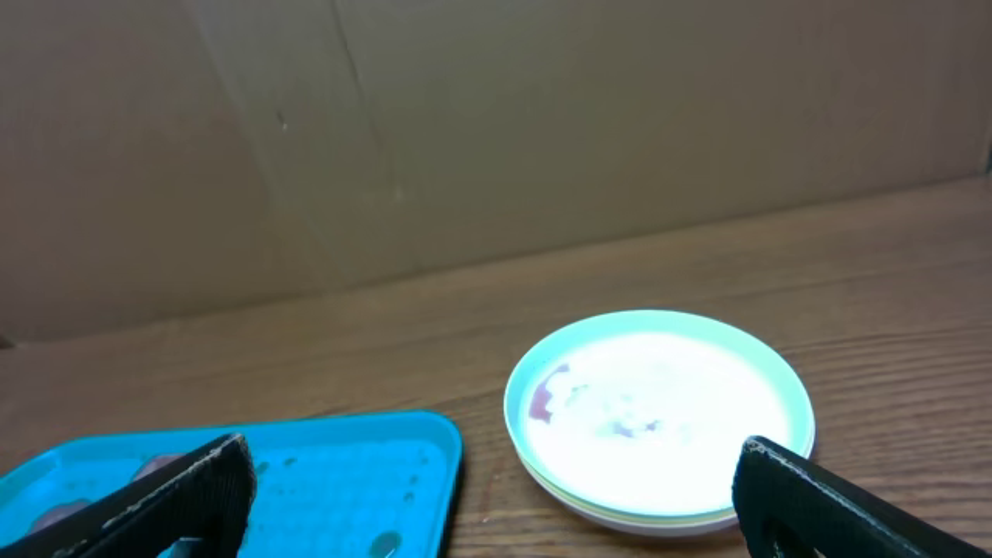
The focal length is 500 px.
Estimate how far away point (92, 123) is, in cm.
59.9
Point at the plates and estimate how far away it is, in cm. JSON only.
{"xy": [659, 411], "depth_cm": 33.3}
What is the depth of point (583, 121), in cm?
55.9
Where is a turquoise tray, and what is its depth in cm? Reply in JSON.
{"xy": [310, 456], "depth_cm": 38.3}
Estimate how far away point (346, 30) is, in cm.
52.9
